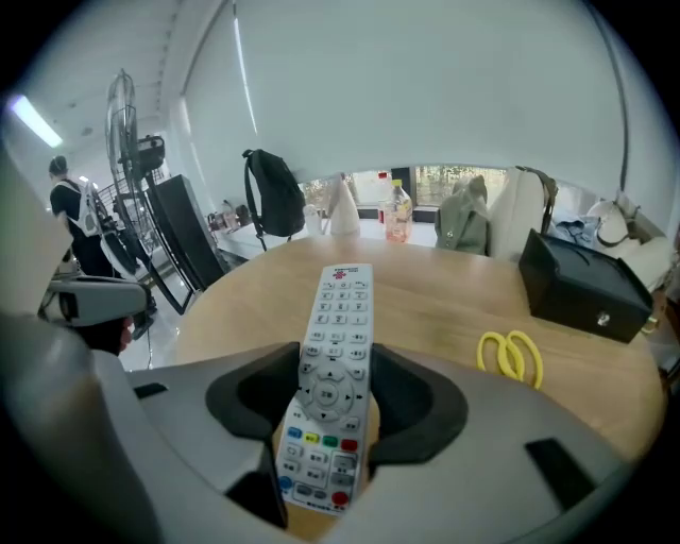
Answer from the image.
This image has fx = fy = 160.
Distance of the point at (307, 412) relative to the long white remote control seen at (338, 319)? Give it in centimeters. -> 6
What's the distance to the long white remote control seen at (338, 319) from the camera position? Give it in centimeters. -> 11
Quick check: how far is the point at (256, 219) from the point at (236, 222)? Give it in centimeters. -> 78
